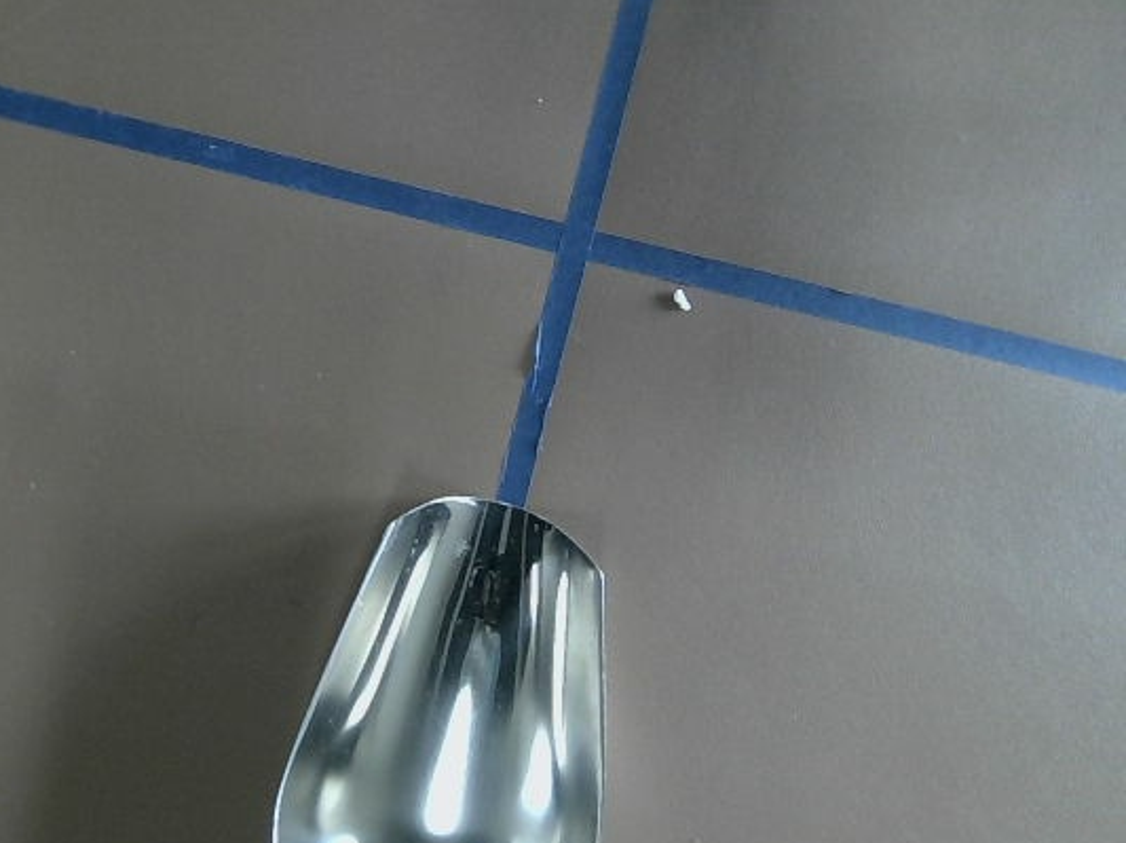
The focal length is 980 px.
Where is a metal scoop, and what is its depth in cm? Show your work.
Location: (438, 825)
Edges: (296, 745), (601, 745)
Apparent size = 601 - 296 = 305 px
Real size ≈ 9.7 cm
Distance from the camera = focal length * real size / apparent size = 980 * 9.7 / 305 = 31.2 cm
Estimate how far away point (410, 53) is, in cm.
32.1
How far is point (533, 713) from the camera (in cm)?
31.0
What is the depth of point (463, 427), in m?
0.33
